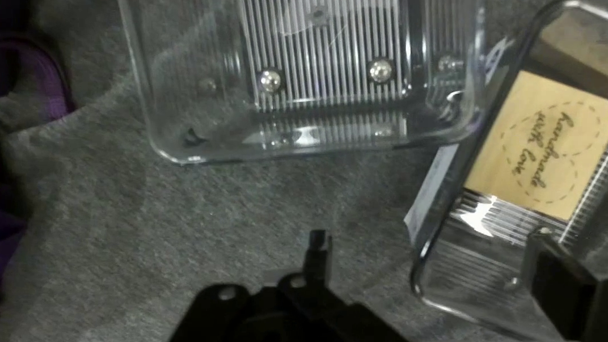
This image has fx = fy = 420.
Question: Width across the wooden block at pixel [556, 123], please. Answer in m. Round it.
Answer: ~0.05 metres

